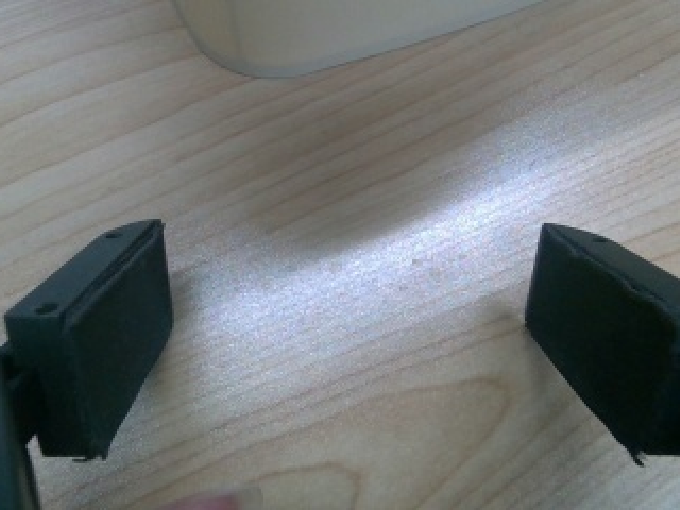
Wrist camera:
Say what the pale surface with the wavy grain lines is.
It is a wood-grain tabletop.
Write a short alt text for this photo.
Open black gripper above a wood-grain table
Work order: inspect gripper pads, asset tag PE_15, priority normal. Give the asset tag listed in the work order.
The asset tag is PE_15.
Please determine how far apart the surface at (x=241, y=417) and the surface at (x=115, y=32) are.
~12.4cm
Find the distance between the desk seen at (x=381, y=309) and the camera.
~11.2cm
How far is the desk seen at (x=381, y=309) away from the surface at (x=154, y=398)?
~5.6cm
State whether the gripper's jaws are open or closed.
The gripper's jaws are open, with a gap between them.
